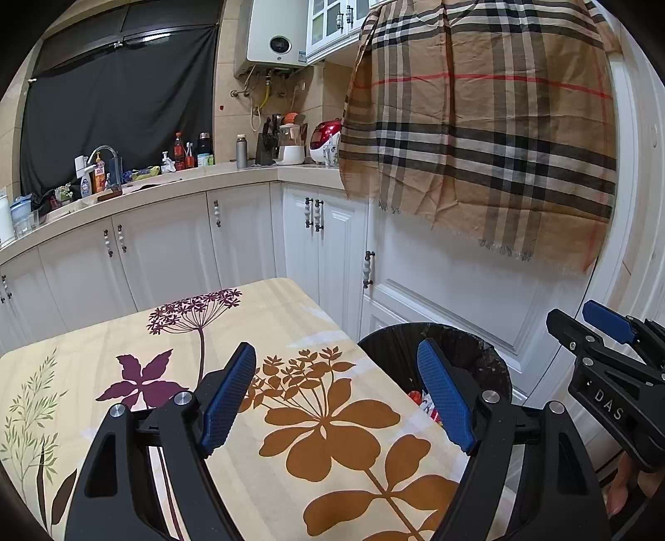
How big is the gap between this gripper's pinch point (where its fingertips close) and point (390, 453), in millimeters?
132

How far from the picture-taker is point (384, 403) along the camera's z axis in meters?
0.23

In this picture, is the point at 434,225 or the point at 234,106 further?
the point at 234,106

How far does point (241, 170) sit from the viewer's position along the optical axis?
96.5 centimetres

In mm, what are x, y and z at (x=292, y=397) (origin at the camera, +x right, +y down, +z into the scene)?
(-44, 118, 234)

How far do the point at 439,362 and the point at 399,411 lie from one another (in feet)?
0.51

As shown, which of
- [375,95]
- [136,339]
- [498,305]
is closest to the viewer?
[136,339]

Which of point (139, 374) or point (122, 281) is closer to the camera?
point (139, 374)

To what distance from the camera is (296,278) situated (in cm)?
123.6

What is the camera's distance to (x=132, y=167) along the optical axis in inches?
41.20

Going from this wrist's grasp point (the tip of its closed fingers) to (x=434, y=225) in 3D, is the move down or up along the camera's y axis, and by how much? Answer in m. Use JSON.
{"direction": "up", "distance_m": 0.139}

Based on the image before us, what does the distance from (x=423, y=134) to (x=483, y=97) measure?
0.15 meters

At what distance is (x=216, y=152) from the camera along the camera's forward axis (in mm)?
1315

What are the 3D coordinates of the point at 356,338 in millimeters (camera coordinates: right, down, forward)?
(76, 217, 930)

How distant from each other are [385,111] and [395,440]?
0.60 meters

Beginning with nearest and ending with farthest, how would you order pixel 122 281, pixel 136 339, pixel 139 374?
1. pixel 139 374
2. pixel 136 339
3. pixel 122 281

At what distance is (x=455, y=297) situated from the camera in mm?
542

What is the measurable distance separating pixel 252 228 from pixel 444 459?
3.725 feet

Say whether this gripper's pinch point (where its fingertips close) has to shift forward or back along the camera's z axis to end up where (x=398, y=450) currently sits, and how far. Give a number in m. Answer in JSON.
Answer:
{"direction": "forward", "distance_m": 0.049}

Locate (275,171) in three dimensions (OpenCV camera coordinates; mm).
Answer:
(-273, -486, 1051)

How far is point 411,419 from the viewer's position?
208 mm

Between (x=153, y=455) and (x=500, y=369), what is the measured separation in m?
0.48

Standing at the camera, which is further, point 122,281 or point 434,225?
point 122,281

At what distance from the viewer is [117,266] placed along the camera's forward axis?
0.78 m

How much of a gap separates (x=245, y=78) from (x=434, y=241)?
1.54 meters

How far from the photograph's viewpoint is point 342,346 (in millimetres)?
302

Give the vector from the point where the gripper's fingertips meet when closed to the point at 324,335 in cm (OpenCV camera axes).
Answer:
(-1.5, 3.7, 18.9)
